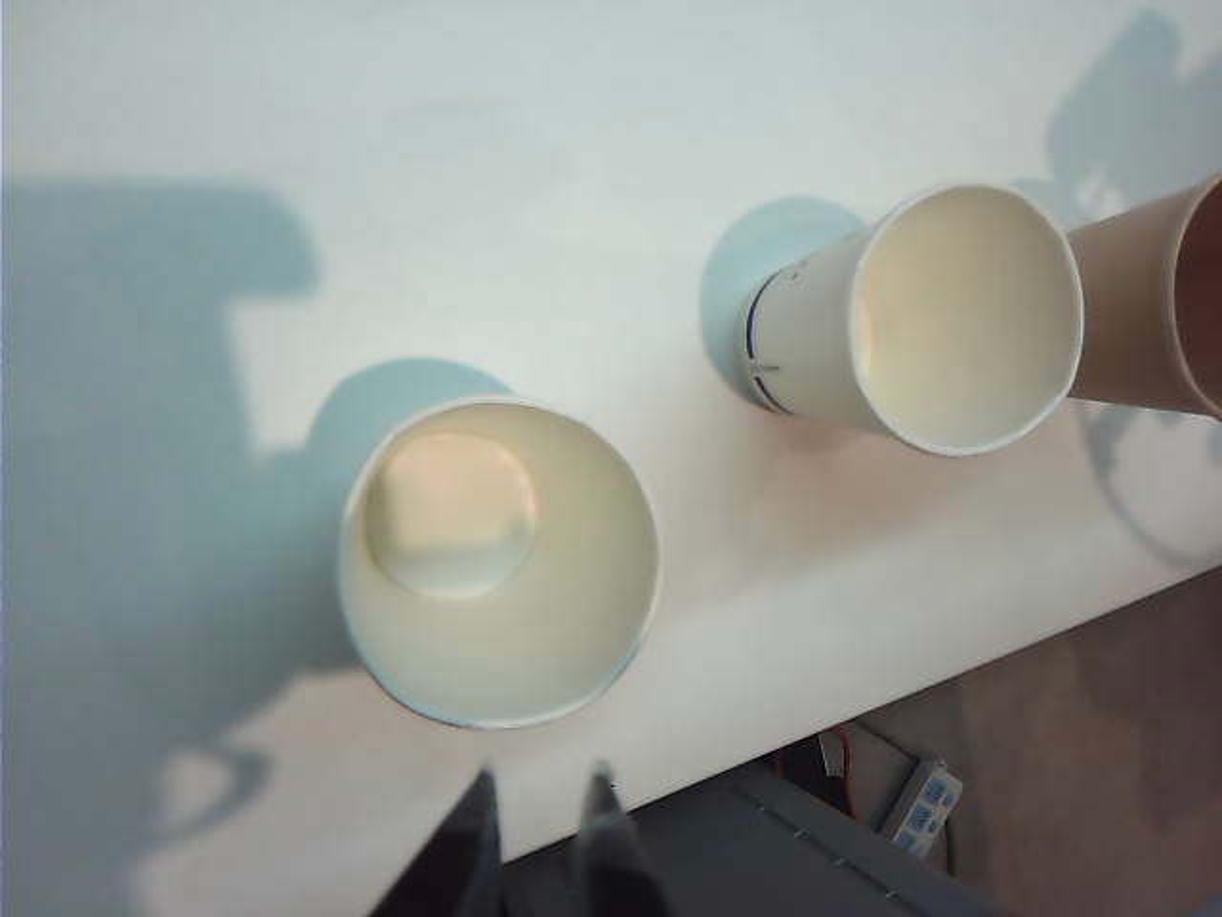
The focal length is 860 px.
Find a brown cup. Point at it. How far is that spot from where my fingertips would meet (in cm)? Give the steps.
Where the fingertips would meet: at (542, 808), depth ≈ 9.5 cm
Brown cup: at (1152, 258), depth ≈ 24.2 cm
Forward = object depth − fingertip depth = 24.2 − 9.5 = 14.7 cm
Right of the fingertips ≈ 15.5 cm
Down from the fingertips ≈ -9.4 cm
Straight-line distance = √(forward² + right² + down²) = √(14.7² + 15.5² + (-9.4)²) = 23.3 cm
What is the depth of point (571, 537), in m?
0.247
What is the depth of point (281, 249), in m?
0.246
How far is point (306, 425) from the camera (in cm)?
25.1
